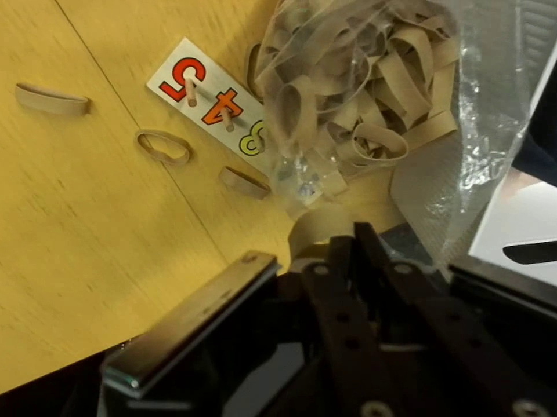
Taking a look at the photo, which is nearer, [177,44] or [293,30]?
[293,30]

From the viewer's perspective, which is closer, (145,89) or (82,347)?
(145,89)

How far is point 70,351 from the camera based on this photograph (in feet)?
1.768

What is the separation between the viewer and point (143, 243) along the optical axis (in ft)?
1.533

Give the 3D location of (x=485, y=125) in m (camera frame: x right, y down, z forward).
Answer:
(0.149, -0.060, 0.308)

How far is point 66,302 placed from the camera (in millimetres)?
492

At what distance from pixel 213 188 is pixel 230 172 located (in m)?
0.030

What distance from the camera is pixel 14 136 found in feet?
1.227

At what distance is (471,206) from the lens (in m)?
0.338

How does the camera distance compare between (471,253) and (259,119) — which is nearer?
(471,253)

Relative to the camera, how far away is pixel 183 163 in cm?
41.3

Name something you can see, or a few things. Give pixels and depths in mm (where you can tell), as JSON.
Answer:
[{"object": "white number board", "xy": [214, 108], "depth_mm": 385}, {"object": "tan elastic band", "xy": [319, 227]}]

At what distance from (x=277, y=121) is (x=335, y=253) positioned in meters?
0.127

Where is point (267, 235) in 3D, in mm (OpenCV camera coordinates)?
(-13, 31, 496)

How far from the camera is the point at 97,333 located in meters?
0.531

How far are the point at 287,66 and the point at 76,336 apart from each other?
0.451 meters

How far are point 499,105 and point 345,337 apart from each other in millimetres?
272

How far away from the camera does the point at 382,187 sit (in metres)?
0.492
